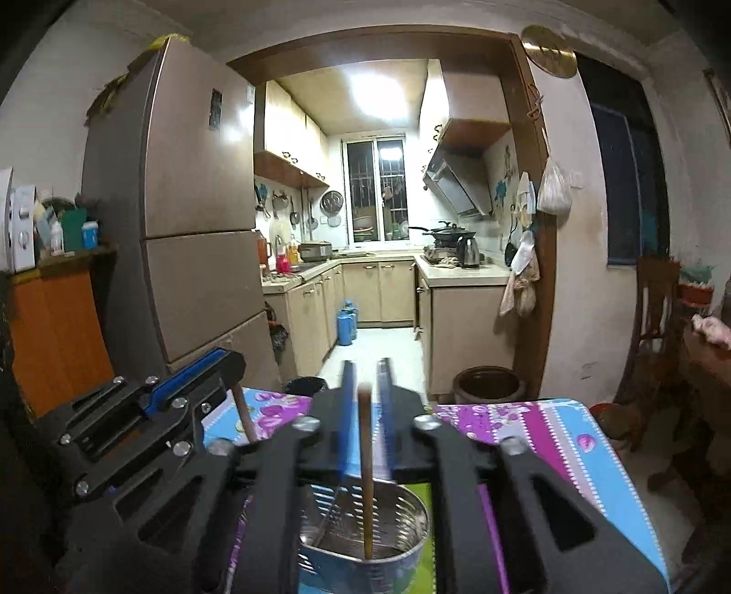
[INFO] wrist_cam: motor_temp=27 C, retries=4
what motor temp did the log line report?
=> 27 C
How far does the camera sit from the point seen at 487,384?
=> 1.43 metres
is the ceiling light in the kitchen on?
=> Yes, it's on.
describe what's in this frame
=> A gripper holds a brown stick over a perforated metal holder on a colorful tablecloth, with a fridge to the left and a narrow kitchen with pale cabinets behind.
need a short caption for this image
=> Gripper over a utensil holder, facing a home kitchen
